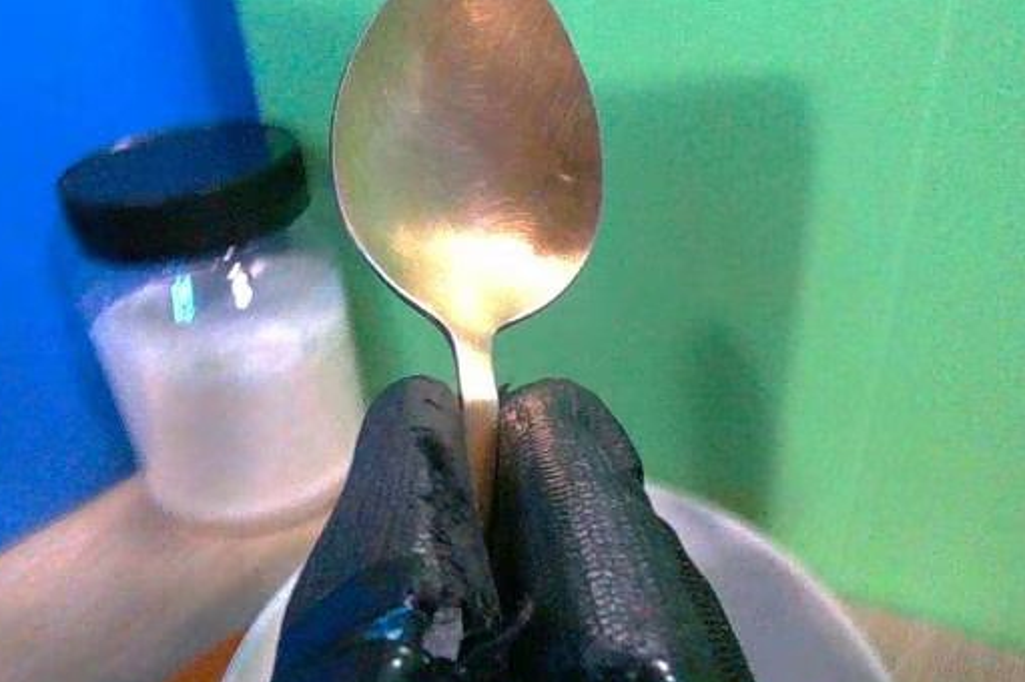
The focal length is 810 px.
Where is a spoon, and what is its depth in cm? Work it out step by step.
Location: (468, 123)
Edge pixels: (380, 271), (601, 165)
Size in the image = sqrt((601 - 380)^2 + (271 - 165)^2) = 245 px
Real size: about 3.7 cm
Distance from the camera = focal length * real size / size in the image = 810 * 3.7 / 245 = 12.2 cm
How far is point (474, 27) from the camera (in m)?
0.12
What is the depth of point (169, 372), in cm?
30.8
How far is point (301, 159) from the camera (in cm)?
30.5
